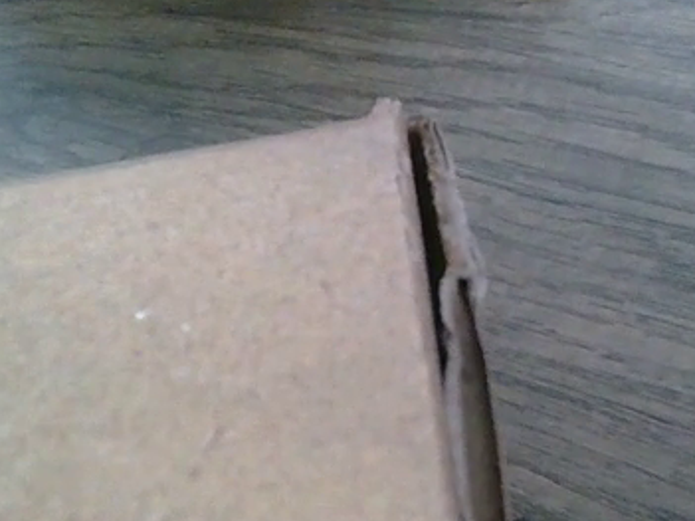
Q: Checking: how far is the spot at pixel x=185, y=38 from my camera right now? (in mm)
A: Maybe 246 millimeters.
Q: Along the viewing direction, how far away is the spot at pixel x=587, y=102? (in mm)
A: Close to 175 millimeters.
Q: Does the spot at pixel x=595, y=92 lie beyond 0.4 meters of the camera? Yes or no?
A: no
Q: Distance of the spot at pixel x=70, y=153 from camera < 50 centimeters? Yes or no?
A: yes
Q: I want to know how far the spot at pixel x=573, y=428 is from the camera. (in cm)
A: Its depth is about 13.6 centimeters.
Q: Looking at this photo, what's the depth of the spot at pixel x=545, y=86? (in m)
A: 0.182 meters or so.
